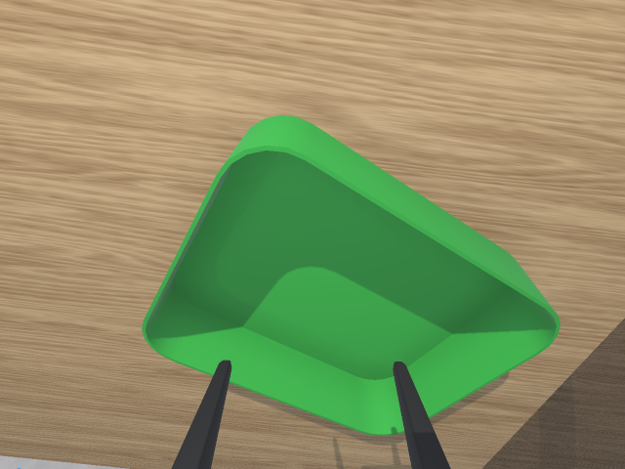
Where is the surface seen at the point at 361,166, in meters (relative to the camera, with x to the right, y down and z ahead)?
(0.033, -0.046, 0.223)

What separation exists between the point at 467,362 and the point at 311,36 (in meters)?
0.30

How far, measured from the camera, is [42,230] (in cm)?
29.4

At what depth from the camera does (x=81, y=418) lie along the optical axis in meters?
0.48

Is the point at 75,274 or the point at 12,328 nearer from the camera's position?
the point at 75,274

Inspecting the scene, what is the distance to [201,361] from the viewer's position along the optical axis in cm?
29.8

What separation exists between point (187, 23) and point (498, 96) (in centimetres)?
20.3

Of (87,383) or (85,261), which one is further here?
(87,383)

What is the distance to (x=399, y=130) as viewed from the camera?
0.760 ft

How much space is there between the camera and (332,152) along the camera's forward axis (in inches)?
8.19

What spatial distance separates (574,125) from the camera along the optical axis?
22.5 centimetres

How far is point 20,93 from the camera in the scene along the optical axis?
22.9 centimetres

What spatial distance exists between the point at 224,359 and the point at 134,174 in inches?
7.19

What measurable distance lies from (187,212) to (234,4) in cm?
15.5

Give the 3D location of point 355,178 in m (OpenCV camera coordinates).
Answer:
(0.026, -0.034, 0.197)

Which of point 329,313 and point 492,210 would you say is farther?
point 329,313

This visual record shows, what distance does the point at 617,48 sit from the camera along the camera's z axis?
0.653ft
